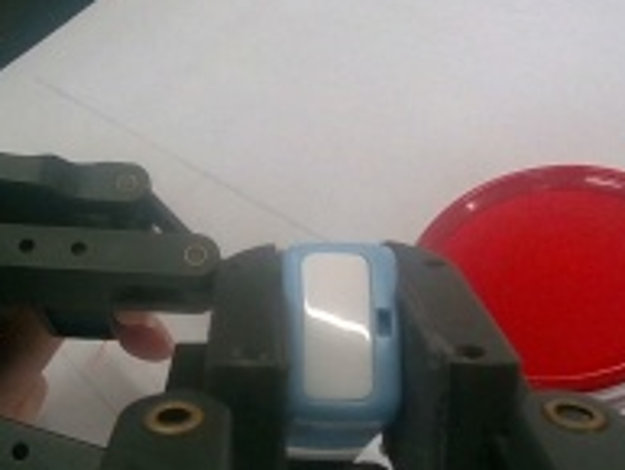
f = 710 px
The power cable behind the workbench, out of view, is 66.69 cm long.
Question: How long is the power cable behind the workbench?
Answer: 66.69 cm

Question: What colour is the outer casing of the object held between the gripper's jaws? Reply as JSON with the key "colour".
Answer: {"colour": "light blue"}

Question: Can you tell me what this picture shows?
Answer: A dark gripper holds a small object between its jaws over a pale surface, with a round dish on the right and part of a hand on the left.

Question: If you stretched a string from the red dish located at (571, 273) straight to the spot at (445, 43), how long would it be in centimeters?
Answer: Roughly 14.8 centimeters.

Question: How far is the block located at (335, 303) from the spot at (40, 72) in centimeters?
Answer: roughly 39.9 centimeters

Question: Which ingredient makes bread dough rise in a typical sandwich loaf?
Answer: Yeast

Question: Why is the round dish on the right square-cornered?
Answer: It isn't square-cornered; its visible edge is curved.

